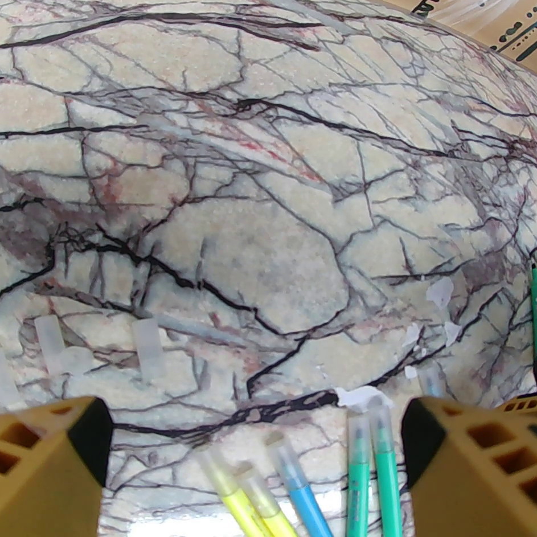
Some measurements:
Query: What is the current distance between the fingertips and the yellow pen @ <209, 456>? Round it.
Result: ~15cm
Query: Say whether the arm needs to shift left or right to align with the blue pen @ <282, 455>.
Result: right
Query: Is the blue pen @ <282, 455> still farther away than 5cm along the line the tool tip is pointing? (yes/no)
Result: yes
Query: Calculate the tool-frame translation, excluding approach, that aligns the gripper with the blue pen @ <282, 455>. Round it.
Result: right 2cm, then down 14cm
